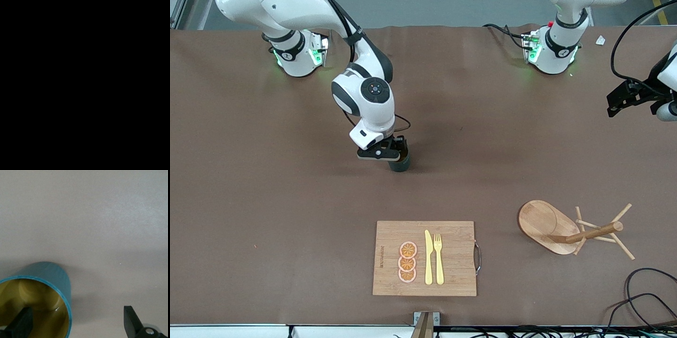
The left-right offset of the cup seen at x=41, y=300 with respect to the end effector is 2.1 in left.
